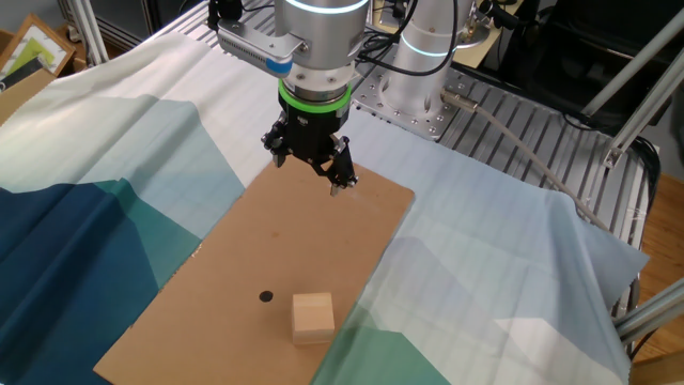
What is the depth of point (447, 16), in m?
0.948
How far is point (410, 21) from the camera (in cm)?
99.8
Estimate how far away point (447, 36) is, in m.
0.986
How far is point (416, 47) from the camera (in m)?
1.020
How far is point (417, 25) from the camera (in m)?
0.985
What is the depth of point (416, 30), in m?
0.994
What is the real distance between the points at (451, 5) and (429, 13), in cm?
4.5
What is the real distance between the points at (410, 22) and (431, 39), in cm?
5.5
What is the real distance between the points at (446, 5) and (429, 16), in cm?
3.9
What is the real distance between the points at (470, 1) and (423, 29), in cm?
10.2
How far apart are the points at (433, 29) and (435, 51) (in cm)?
5.4
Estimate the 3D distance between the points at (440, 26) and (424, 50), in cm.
6.6
